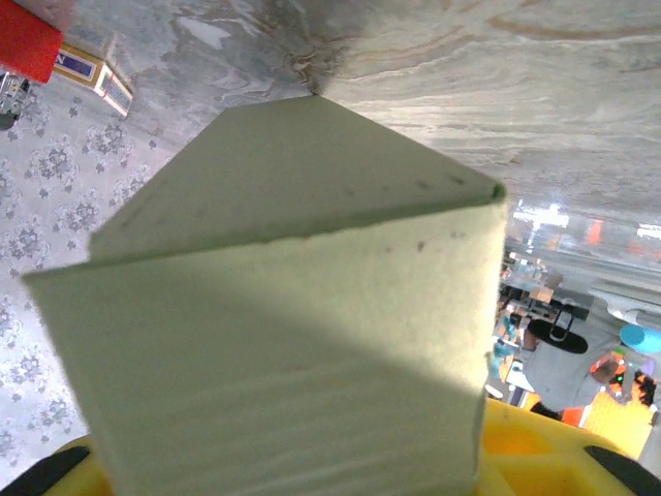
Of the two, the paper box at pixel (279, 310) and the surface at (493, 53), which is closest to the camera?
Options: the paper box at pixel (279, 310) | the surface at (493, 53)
the paper box at pixel (279, 310)
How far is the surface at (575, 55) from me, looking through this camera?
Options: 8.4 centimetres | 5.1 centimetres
8.4 centimetres
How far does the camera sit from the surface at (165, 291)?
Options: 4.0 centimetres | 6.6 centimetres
4.0 centimetres
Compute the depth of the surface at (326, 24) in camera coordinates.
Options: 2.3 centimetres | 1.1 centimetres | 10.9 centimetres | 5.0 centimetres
10.9 centimetres
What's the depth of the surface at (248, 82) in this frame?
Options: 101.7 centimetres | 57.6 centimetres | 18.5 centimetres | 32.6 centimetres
18.5 centimetres
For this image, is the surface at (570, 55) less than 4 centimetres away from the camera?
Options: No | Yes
No
